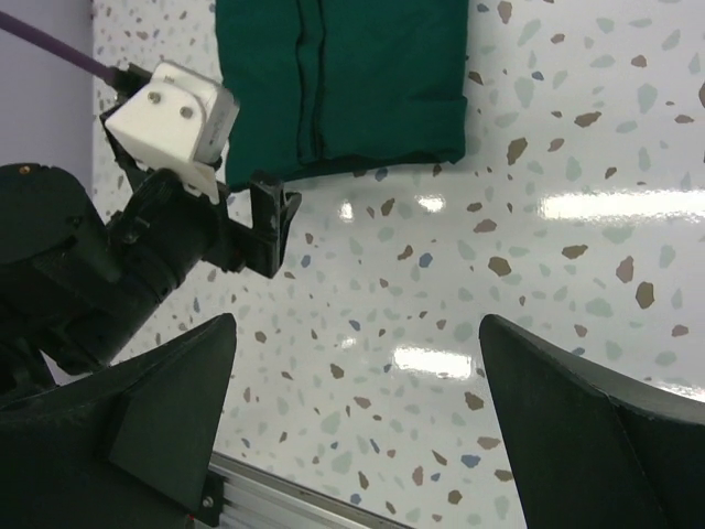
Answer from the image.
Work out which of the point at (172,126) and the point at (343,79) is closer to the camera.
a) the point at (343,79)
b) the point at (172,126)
b
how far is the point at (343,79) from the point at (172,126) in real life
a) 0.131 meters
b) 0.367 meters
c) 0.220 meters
c
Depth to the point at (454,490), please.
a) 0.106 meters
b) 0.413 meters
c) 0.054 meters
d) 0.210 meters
b
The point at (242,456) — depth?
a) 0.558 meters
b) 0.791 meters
a
